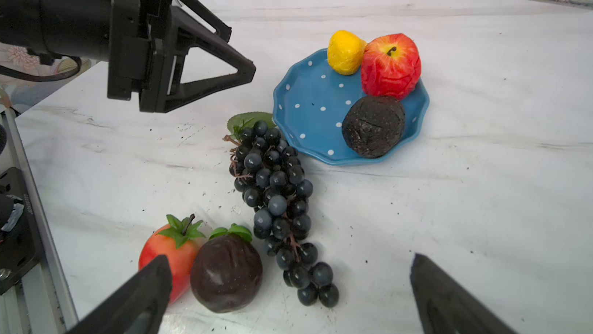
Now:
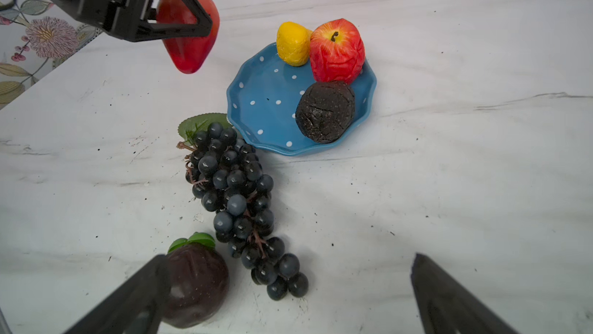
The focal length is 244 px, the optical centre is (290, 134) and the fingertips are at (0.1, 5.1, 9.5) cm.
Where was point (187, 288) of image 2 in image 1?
[226, 277]
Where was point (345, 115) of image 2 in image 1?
[394, 133]
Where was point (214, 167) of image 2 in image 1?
[259, 165]
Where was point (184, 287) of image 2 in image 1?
[223, 276]
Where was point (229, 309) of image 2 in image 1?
[259, 303]
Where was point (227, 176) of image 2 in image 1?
[270, 176]
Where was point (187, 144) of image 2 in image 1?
[232, 138]
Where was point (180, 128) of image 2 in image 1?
[229, 123]
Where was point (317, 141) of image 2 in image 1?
[362, 155]
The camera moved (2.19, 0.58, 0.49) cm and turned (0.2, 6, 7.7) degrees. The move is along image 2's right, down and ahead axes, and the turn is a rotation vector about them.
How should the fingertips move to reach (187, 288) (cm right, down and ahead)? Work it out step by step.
Same point in image 1: (226, 277)
Lens distortion: small
With the camera's turn undone = (226, 277) rotated by (-0.2, -6, -7.7) degrees = (219, 292)
Shift in x = 219 − 187 = 32 px
Pixels from centre = 219 − 290 = -71 px
Depth = (focal length × move right − pixels from centre × move ahead) ÷ shift = (244 × 2.19 − (-71) × 0.49) ÷ 32 = (534.36 − (-34.79)) ÷ 32 = 569.15 ÷ 32 = 17.8 cm
Right of the camera ≈ -7.5 cm
Down from the camera ≈ 10.5 cm
Offset = (right, down, depth) − fingertips = (-7.5, 10.5, 17.8) − (0.1, 5.1, 9.5) = (-7.6, 5.4, 8.3) cm
Between the fingers? no
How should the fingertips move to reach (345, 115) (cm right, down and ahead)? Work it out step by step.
Same point in image 1: (394, 133)
Lens distortion: small
With the camera's turn undone = (394, 133) rotated by (-0.2, -6, -7.7) degrees = (364, 122)
Shift in x = 364 − 345 = 19 px
Pixels from centre = 364 − 290 = 74 px
Depth = (focal length × move right − pixels from centre × move ahead) ÷ shift = (244 × 2.19 − 74 × 0.49) ÷ 19 = (534.36 − 36.26) ÷ 19 = 498.1 ÷ 19 = 26.2 cm
Right of the camera = (x − centre x) × depth ÷ focal length = (345 − 290) × 26.2 ÷ 244 = 5.9 cm
Down from the camera = (y − centre y) × depth ÷ focal length = (115 − 134) × 26.2 ÷ 244 = -2.0 cm
Offset = (right, down, depth) − fingertips = (5.9, -2.0, 26.2) − (0.1, 5.1, 9.5) = (5.8, -7.1, 16.7) cm
Between the fingers? no
